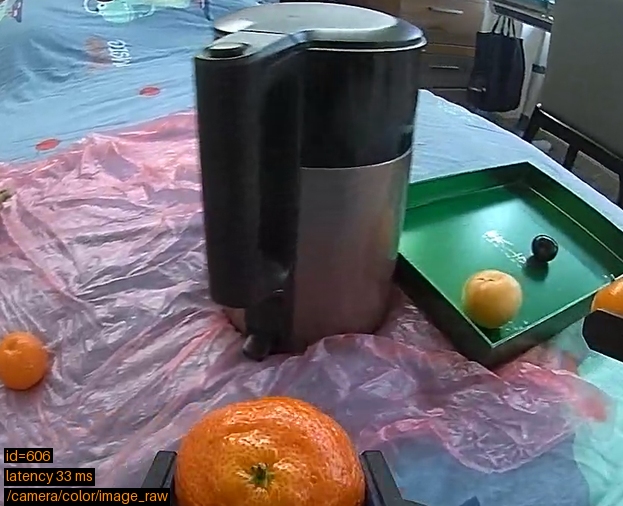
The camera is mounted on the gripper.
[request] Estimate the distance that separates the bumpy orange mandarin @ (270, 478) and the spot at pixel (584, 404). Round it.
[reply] 33 cm
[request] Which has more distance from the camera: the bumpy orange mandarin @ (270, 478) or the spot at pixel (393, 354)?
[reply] the spot at pixel (393, 354)
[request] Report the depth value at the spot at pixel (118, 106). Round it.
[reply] 78 cm
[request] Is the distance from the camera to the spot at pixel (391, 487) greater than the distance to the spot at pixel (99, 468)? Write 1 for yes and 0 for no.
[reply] 0
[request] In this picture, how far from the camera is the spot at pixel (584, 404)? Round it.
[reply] 31 cm
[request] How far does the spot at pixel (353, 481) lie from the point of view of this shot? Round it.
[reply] 10 cm
